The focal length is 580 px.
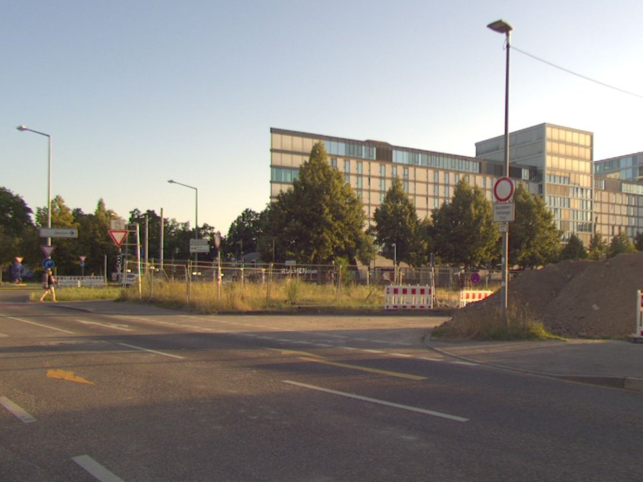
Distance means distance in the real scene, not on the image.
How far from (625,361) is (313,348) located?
5.69 meters

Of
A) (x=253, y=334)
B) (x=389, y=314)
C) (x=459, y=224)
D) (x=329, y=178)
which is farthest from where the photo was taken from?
(x=459, y=224)

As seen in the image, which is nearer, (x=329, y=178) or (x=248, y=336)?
(x=248, y=336)

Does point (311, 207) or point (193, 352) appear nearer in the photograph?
point (193, 352)

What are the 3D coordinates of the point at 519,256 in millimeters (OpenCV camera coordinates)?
(24601, 1865, 70144)

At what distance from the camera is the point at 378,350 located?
1159 centimetres

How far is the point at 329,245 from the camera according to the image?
5582 centimetres

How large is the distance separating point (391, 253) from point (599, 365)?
5638 cm

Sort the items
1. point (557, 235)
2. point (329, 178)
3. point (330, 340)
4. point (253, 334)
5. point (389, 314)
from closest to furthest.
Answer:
point (330, 340), point (253, 334), point (389, 314), point (329, 178), point (557, 235)

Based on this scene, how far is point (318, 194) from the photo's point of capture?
190 ft

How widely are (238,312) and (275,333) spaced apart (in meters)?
7.25

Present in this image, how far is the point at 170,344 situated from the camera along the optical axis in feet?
41.7

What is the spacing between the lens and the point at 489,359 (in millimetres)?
9883

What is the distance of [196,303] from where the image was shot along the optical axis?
23.5 m

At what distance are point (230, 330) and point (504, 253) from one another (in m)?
60.9

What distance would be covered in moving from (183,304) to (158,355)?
46.1ft

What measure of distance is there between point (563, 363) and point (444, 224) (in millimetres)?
60119

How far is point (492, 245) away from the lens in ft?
217

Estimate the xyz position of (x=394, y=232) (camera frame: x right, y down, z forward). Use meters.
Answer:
(8.17, -0.96, 63.85)

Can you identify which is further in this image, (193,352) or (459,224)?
(459,224)

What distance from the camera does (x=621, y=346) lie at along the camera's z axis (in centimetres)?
1063

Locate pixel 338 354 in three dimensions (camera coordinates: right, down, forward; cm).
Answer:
(33, 205, 1073)

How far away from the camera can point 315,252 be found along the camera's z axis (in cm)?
5740
